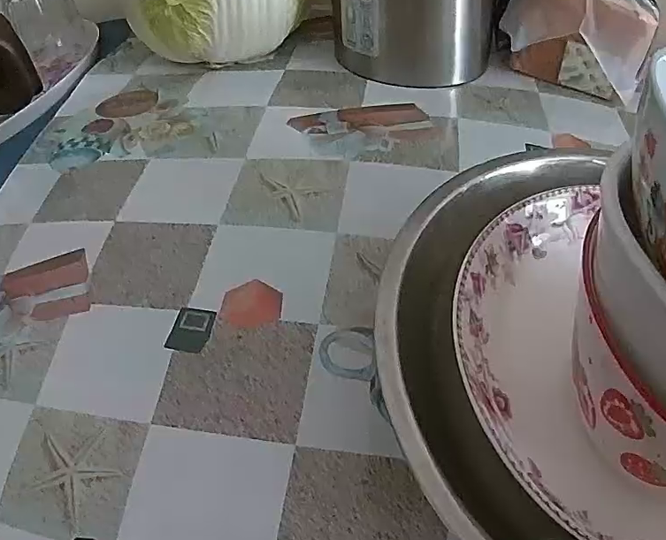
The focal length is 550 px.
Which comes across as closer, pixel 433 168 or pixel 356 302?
pixel 356 302

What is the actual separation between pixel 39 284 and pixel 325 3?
35.2cm

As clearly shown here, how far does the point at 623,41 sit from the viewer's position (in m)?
0.345

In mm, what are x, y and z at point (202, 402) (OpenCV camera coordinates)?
(-58, 58, 232)

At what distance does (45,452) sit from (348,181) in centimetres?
22.3

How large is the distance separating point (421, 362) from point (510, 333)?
0.055 metres

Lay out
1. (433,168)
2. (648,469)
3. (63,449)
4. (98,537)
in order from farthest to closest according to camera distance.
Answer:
(433,168), (63,449), (98,537), (648,469)

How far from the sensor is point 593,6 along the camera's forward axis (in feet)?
1.087

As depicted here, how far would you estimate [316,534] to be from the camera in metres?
0.191

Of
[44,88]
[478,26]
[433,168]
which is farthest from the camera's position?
[44,88]

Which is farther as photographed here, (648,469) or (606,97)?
(606,97)

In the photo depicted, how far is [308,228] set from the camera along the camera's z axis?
0.299 metres

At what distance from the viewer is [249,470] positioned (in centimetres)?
21.0

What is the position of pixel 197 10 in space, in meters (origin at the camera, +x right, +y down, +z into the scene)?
(-0.095, -0.198, 0.362)

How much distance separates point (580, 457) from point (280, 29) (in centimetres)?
36.5

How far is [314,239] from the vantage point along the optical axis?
293mm

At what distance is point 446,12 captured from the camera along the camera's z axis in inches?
14.09

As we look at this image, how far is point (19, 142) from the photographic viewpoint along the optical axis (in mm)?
387

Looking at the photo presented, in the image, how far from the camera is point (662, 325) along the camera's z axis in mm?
110

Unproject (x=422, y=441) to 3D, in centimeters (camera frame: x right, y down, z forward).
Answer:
(2.7, 5.1, 15.7)

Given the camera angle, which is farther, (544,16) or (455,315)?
(544,16)

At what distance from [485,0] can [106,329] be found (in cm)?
34.2

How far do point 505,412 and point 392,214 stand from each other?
148 millimetres
